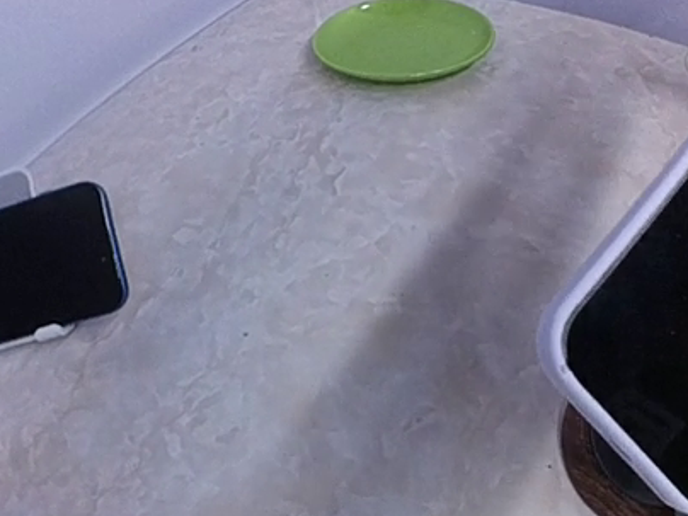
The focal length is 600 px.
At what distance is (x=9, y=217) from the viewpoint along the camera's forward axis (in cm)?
29.1

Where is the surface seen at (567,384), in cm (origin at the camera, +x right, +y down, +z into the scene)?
(5.3, 2.9, 13.2)

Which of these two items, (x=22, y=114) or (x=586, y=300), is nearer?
(x=586, y=300)

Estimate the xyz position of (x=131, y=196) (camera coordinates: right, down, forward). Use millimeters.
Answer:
(-149, -45, 406)

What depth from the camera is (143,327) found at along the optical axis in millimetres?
324

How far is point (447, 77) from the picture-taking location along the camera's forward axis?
1.495ft

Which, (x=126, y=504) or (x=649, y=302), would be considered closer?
(x=649, y=302)

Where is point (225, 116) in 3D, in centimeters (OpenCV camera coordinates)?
(-9.3, -11.1, 45.8)

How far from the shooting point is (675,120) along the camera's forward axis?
0.394 m

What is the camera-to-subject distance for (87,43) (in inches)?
19.89

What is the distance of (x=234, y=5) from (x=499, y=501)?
0.600m

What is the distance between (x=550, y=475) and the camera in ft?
0.778

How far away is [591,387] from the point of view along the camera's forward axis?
0.434ft

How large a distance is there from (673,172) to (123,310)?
0.966 feet

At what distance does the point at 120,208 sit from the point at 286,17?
28.3cm

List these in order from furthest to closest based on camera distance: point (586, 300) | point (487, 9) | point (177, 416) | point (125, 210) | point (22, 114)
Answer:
point (487, 9)
point (22, 114)
point (125, 210)
point (177, 416)
point (586, 300)

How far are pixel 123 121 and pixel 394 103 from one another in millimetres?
226

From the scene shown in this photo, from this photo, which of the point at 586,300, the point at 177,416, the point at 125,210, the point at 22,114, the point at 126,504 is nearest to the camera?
the point at 586,300

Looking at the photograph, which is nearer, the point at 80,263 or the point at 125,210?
the point at 80,263

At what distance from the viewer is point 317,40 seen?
0.491 metres

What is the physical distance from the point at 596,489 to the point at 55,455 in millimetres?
262

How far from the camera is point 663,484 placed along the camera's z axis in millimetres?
129

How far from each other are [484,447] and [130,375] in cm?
18.5
